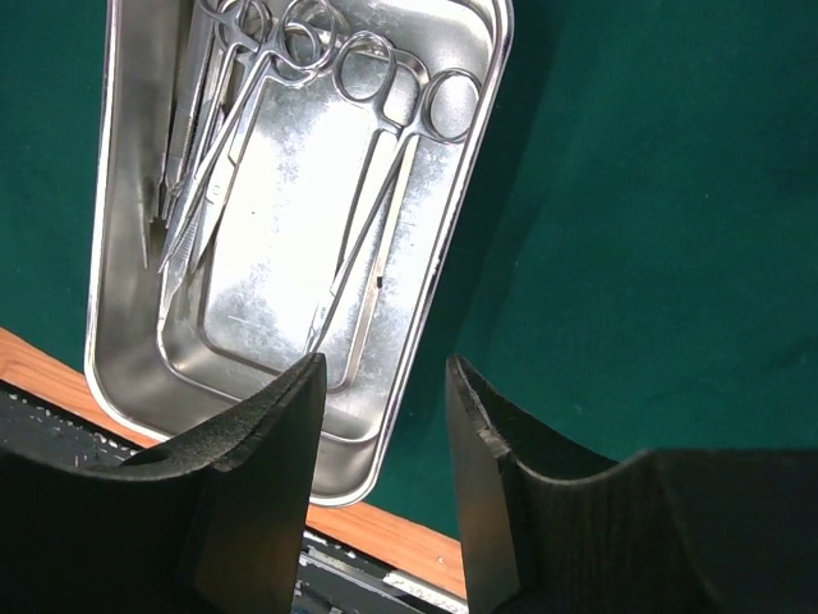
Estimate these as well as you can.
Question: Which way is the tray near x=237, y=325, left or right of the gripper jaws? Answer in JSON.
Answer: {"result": "left"}

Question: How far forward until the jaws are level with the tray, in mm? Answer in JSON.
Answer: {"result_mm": 85}

